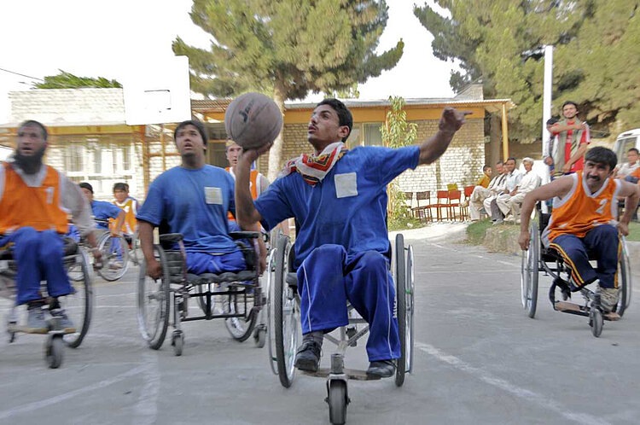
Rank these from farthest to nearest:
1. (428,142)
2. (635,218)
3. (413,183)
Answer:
(413,183) > (635,218) > (428,142)

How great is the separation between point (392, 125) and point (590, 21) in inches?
547

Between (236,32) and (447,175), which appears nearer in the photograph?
(236,32)

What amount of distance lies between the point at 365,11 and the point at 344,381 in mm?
20676

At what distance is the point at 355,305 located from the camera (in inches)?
135

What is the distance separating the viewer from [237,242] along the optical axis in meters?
5.06

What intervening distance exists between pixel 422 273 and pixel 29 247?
6407 millimetres

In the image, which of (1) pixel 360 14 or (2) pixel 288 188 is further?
(1) pixel 360 14

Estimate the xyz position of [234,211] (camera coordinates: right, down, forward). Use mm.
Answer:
(-689, -10, 5398)

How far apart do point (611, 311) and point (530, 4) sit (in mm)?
29929

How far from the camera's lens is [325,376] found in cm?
325

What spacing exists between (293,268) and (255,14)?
19107 mm

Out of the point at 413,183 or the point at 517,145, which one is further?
the point at 517,145

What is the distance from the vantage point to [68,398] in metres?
3.74

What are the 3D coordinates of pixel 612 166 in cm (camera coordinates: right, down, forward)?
(239, -37, 550)

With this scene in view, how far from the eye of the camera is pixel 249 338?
18.5ft

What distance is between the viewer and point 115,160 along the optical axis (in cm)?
2441

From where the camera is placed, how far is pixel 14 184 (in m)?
4.90

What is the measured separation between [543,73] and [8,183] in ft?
90.7

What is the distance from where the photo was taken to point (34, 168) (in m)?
4.98

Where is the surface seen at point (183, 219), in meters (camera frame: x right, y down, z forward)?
(-1.04, 0.06, 5.13)

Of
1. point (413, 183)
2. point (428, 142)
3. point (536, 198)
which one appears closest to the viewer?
point (428, 142)

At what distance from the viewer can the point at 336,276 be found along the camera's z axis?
3.37 m
